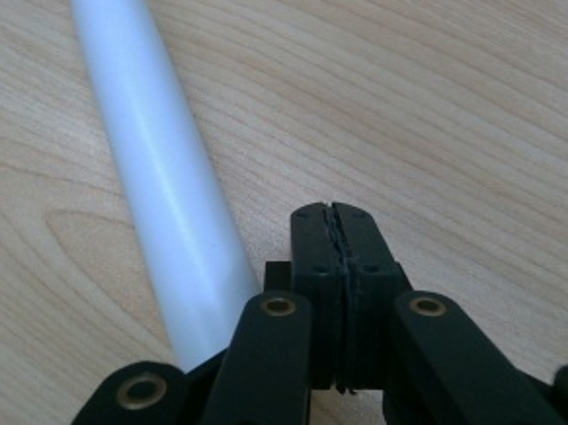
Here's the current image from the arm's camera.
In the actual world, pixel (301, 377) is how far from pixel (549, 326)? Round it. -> ~10 cm.
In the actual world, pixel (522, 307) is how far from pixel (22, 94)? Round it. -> ~17 cm.
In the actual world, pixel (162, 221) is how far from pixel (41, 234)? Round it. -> ~4 cm.
